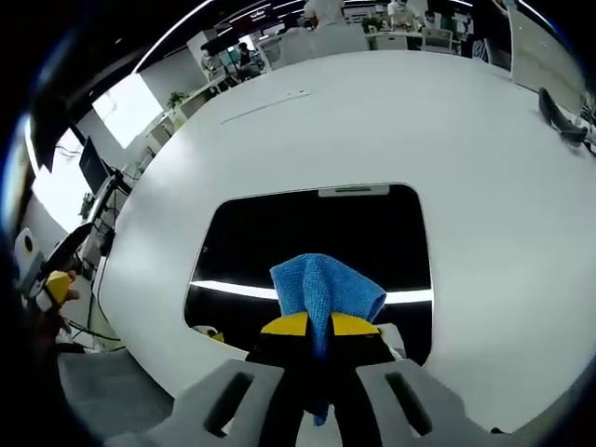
I need to know: is the white table at (x=391, y=121) nearer the camera than the blue cloth at (x=326, y=289) is? (Y/N)
=> N.
What is the distance between the white table at (x=391, y=121) and the blue cloth at (x=326, y=289), measured point to point, in cm? Round it.
=> Around 25 cm.
Given 90 cm, is the surface at (x=169, y=162) nearer the camera than that? (Y/N)
=> Y.
